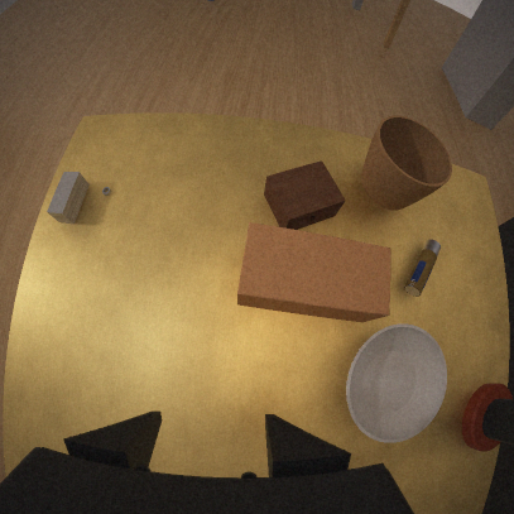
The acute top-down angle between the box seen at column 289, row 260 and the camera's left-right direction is 8°.
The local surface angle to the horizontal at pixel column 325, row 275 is 0°.
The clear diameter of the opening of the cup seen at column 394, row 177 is 3.6 inches.
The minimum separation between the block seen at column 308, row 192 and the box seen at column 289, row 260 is 0.8 inches.
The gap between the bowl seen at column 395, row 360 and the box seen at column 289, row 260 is 0.5 inches.
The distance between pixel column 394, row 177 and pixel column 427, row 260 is 4.0 inches.
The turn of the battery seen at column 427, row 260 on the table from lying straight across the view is 53°.
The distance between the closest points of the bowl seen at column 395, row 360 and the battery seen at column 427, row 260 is 1.6 inches.
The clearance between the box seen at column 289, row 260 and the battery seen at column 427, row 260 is 1.8 inches.
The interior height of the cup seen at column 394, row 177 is 2.9 inches.
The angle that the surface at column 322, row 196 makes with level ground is 0°.
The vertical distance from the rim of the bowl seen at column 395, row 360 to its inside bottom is 0.9 inches.
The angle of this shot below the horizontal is 71°.
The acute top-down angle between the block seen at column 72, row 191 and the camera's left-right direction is 82°.
